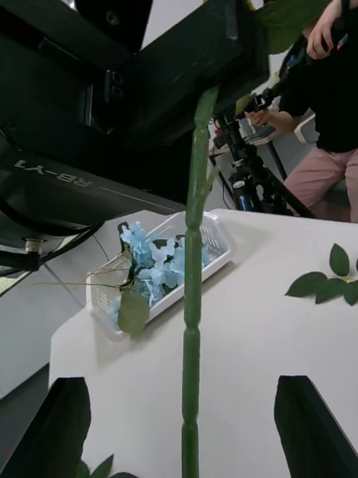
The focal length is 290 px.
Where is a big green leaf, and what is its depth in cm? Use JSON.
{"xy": [133, 312], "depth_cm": 65.7}
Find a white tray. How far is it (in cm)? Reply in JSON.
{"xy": [98, 301], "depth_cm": 71.7}
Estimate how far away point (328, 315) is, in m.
0.438
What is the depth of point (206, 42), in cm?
11.0
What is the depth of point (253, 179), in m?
1.044
